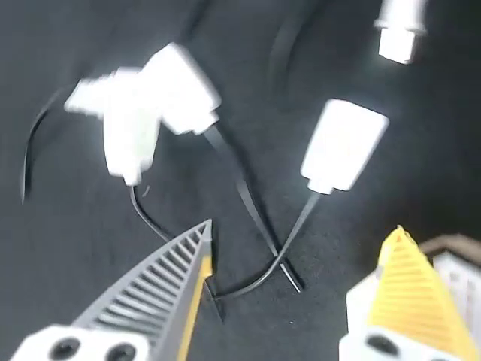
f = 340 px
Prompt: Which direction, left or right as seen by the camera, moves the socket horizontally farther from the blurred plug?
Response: right

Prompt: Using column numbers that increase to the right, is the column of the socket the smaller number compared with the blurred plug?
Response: no

